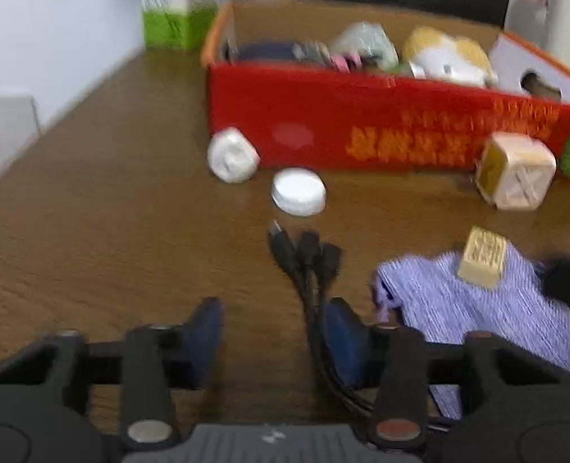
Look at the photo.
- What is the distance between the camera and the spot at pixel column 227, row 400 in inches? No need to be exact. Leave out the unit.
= 6
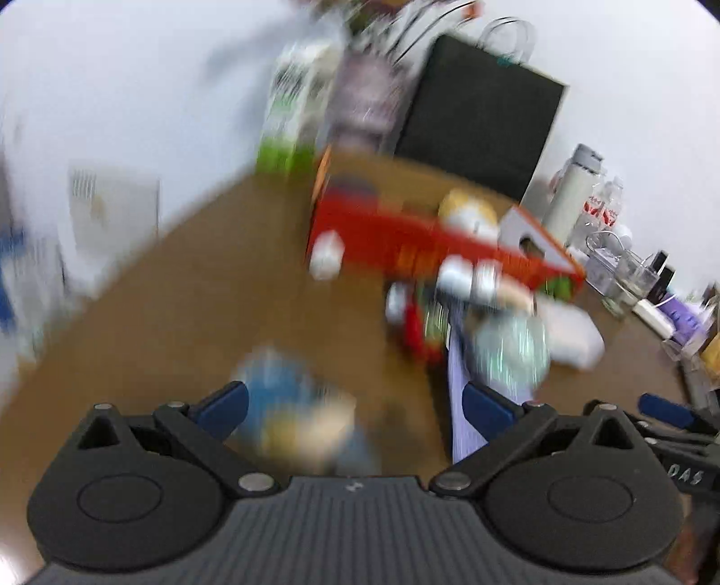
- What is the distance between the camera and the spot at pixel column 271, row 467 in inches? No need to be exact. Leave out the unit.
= 6
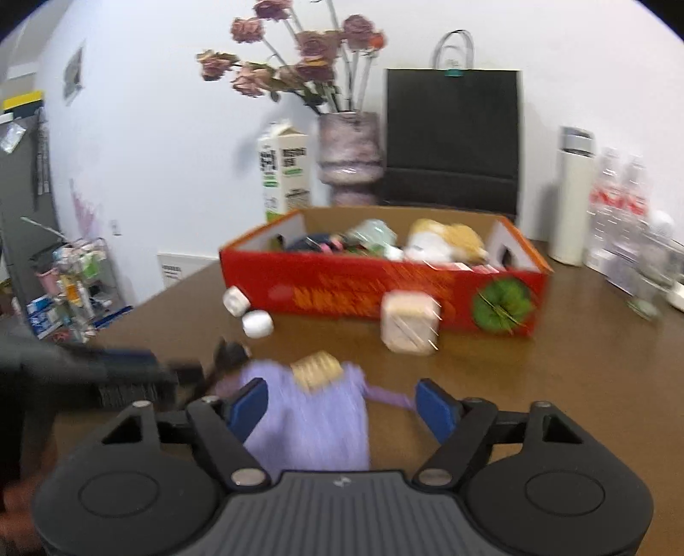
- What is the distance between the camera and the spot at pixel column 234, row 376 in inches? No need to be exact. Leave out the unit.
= 10
